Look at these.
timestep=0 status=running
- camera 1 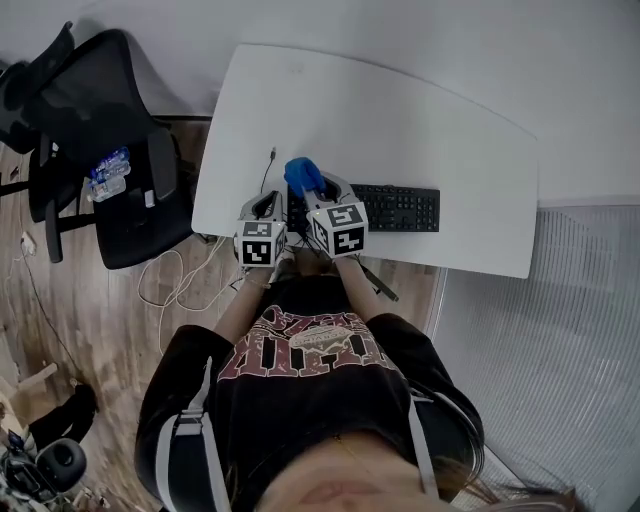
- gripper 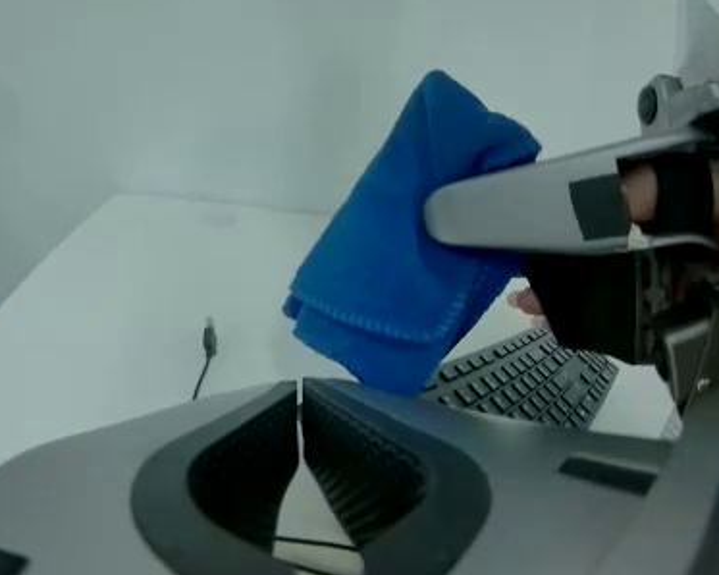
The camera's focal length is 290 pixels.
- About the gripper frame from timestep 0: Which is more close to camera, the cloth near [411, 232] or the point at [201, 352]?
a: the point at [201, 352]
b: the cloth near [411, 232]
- b: the cloth near [411, 232]
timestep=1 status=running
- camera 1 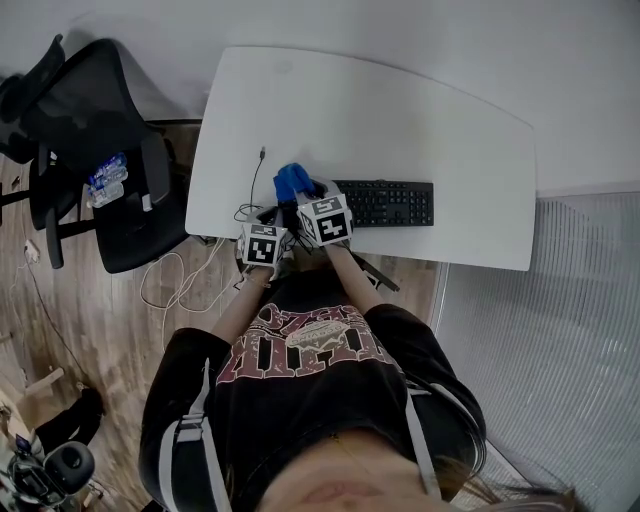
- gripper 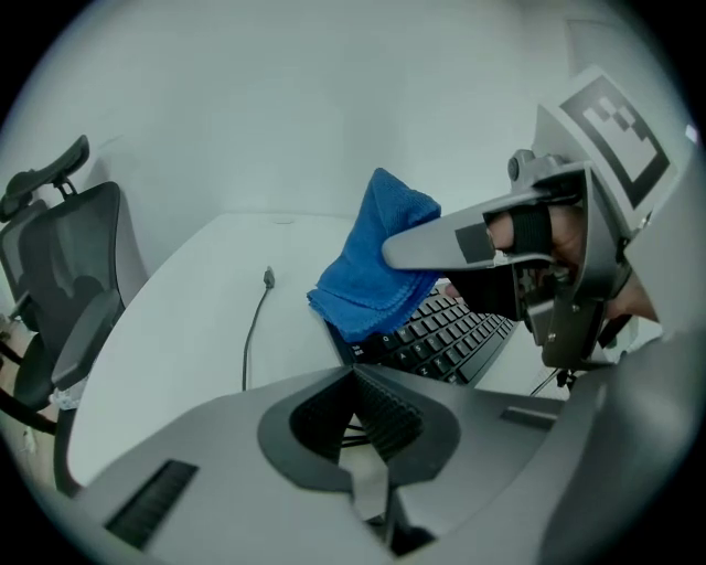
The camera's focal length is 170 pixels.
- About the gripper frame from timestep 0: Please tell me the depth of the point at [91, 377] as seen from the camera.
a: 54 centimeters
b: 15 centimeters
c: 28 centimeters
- b: 15 centimeters
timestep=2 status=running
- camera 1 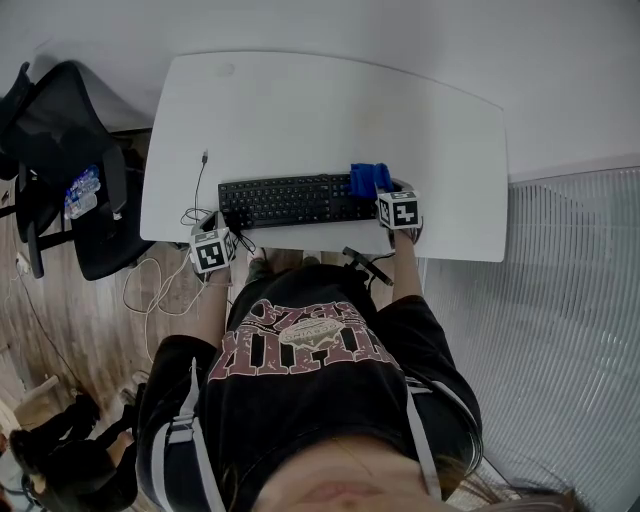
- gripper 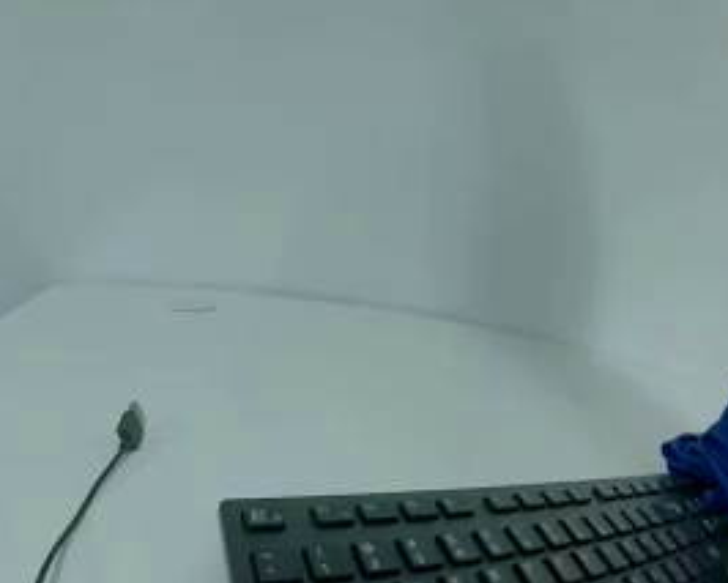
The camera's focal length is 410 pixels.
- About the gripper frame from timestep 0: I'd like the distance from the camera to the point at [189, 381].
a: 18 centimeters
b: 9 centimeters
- a: 18 centimeters
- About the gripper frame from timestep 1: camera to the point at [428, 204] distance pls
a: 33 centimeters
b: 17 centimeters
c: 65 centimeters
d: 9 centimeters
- d: 9 centimeters
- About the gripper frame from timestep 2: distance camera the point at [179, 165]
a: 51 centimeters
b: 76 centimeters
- a: 51 centimeters
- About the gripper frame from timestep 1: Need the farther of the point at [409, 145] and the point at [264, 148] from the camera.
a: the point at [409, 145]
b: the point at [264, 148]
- a: the point at [409, 145]
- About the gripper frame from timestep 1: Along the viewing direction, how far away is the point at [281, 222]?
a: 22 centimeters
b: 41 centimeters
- b: 41 centimeters
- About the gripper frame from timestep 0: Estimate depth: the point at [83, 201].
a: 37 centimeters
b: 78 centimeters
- a: 37 centimeters
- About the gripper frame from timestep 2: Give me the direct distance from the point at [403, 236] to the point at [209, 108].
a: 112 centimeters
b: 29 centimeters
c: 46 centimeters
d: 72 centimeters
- b: 29 centimeters
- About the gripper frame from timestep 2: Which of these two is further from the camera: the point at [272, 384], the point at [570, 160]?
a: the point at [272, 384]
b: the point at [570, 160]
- b: the point at [570, 160]
